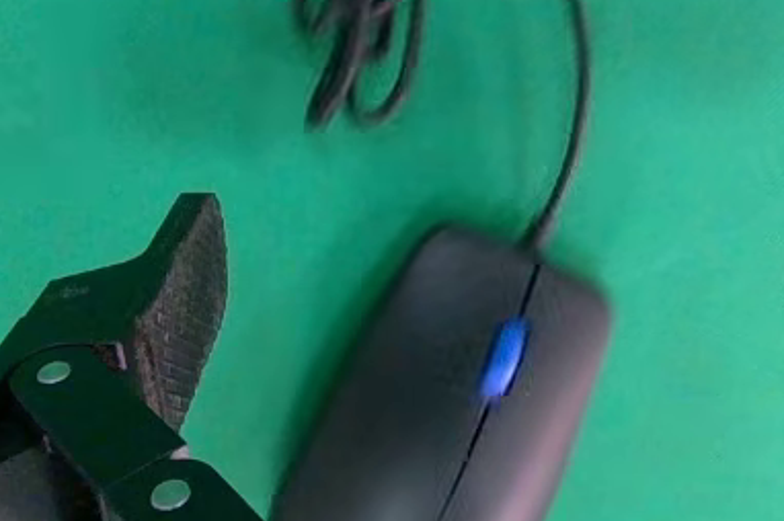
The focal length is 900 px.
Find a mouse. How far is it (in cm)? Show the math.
Location: (452, 415)
Opposite edges: (335, 382), (552, 494)
Apparent size = √((552 − 335)² + (494 − 382)²) = 244 px
Real size ≈ 5.7 cm
Distance = focal length × real size / apparent size = 900 × 5.7 / 244 = 21.0 cm
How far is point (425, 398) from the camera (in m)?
0.195
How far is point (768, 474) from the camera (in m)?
0.243
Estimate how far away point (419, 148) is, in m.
0.201
